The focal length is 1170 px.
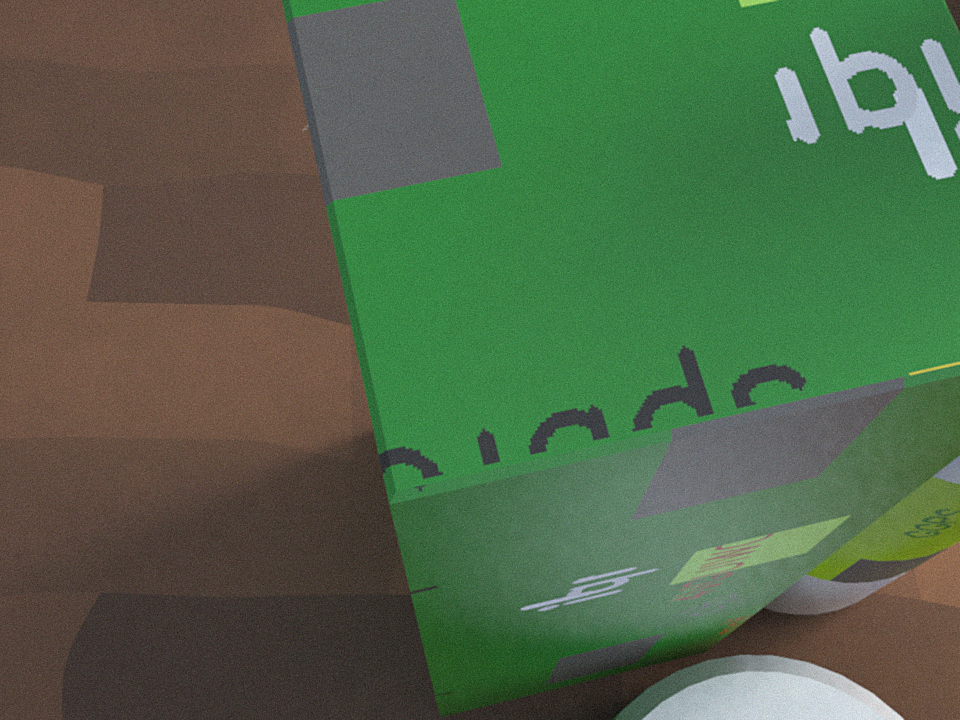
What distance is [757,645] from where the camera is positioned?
0.948 ft

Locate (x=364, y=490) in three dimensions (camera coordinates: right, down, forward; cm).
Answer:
(-3.0, 3.4, 30.3)

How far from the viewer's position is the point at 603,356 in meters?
0.105

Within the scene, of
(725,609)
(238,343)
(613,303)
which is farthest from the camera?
(238,343)

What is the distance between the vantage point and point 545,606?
168 mm

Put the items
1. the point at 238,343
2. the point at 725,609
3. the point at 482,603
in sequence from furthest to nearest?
the point at 238,343, the point at 725,609, the point at 482,603

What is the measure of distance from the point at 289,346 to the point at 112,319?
49 millimetres

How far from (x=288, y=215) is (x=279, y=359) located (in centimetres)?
4.4

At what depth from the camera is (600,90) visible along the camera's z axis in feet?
0.378

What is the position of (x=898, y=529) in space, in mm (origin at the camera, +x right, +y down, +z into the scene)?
(76, 31, 212)

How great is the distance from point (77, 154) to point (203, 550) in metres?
0.125

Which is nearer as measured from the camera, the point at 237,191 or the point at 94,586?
the point at 94,586

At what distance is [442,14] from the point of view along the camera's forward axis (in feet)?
0.389

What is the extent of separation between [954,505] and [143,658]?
0.191 meters

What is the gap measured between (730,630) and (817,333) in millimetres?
163

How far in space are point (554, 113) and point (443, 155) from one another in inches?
0.46

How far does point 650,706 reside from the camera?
0.250 m

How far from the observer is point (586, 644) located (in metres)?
0.219

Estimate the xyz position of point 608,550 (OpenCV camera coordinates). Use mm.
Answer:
(15, 23, 141)

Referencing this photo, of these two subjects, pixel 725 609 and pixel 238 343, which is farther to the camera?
pixel 238 343

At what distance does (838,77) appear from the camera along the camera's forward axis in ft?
0.381

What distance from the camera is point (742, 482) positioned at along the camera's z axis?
12.4cm

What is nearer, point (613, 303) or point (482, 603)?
point (613, 303)
